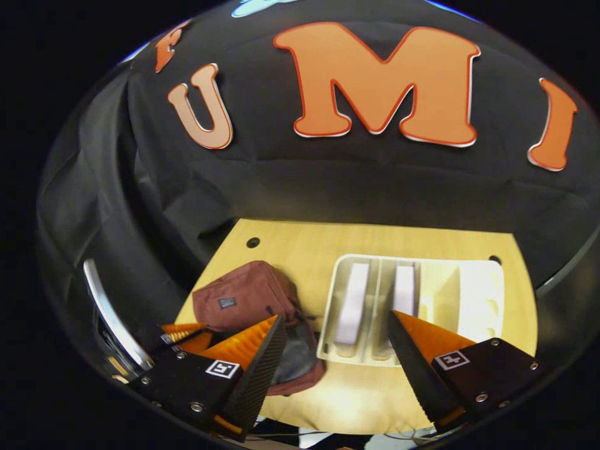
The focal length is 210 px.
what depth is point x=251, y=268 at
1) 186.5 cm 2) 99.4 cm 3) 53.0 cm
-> 3
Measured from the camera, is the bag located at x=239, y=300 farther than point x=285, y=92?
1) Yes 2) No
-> 1
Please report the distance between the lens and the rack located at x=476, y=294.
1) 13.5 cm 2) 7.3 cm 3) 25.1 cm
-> 3
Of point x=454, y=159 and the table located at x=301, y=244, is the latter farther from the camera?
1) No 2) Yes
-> 2
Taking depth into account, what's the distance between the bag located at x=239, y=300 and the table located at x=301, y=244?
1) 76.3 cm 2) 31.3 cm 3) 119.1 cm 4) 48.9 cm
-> 2
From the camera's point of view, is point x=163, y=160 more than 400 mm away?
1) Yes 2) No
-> 1
